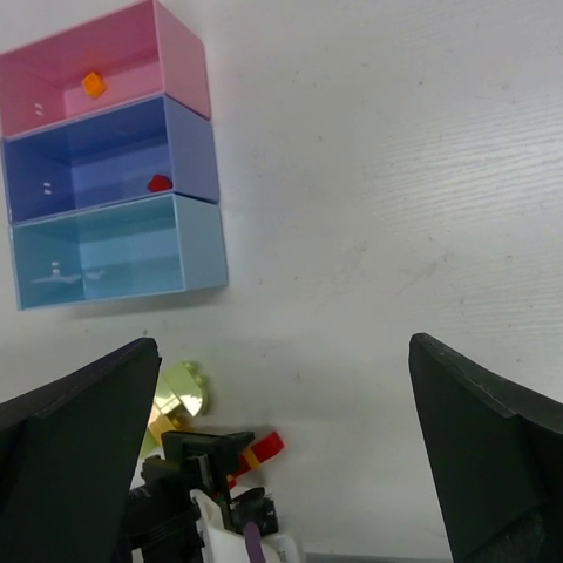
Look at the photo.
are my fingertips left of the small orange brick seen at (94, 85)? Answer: no
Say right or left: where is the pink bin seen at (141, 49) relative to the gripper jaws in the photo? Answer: left
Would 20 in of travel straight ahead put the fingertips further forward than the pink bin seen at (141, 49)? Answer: yes
